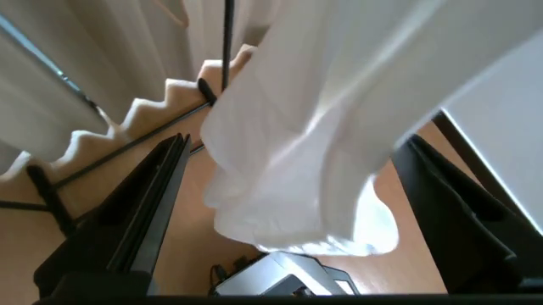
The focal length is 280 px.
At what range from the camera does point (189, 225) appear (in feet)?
3.744

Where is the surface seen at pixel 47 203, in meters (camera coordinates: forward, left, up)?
(1.036, 0.837, -0.196)

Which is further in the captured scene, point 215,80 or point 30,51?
point 215,80

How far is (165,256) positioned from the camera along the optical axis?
1095 mm

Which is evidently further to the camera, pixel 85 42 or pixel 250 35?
pixel 250 35

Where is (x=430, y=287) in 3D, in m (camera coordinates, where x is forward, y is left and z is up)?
(1.225, -0.717, -0.607)

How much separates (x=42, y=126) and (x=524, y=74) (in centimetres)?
178.9

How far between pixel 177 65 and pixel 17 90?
1.741 ft

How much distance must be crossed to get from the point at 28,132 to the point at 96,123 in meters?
0.201

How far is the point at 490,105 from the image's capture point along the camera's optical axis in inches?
48.77

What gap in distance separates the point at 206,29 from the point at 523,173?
61.17 inches

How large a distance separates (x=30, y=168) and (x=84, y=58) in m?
0.592

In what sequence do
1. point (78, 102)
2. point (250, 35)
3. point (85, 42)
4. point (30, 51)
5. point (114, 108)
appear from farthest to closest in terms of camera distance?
point (250, 35)
point (114, 108)
point (78, 102)
point (85, 42)
point (30, 51)

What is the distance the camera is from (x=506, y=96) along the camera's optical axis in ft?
3.838

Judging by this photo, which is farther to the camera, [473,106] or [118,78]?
[473,106]

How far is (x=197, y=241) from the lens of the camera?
113.2 centimetres

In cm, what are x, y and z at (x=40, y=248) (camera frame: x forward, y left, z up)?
(102.6, 85.8, -36.3)

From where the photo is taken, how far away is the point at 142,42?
895 millimetres

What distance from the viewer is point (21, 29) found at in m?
0.574

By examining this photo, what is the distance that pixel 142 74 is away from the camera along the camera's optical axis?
0.985 metres

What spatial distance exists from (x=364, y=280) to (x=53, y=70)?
1332 millimetres

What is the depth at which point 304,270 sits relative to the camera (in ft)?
2.968

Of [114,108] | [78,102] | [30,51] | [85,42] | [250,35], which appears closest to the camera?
[30,51]
